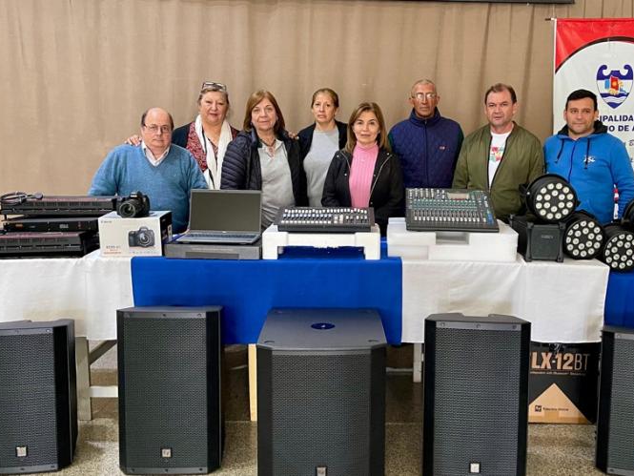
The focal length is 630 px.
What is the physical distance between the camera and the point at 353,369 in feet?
6.74

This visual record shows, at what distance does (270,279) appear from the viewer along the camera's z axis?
2.59 m

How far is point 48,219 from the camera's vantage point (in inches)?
110

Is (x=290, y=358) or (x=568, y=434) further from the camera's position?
(x=568, y=434)

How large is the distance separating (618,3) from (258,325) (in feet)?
11.7

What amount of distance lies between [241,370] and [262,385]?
1546mm

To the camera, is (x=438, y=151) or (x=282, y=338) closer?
(x=282, y=338)

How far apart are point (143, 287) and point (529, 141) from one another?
225cm

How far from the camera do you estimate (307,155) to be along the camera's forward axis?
3811 mm

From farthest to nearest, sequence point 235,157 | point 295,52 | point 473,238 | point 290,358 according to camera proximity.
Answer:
point 295,52
point 235,157
point 473,238
point 290,358

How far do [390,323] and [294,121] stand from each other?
241cm

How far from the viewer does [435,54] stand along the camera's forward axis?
4.49 metres

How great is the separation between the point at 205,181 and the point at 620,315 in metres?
2.17

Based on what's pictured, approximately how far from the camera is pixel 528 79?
4486mm

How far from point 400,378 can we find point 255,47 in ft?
8.48

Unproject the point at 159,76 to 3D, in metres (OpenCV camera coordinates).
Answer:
(-1.12, -1.15, 4.62)

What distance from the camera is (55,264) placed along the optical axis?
2.68 m

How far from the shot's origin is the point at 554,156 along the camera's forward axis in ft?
11.3

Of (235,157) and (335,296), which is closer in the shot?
(335,296)

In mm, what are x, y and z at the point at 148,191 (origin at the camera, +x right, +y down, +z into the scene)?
(-871, -242, 3359)

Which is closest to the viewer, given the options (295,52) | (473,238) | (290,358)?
(290,358)

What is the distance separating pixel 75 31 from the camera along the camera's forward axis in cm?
461

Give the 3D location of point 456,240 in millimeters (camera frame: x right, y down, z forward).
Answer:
(586, 12, 2619)
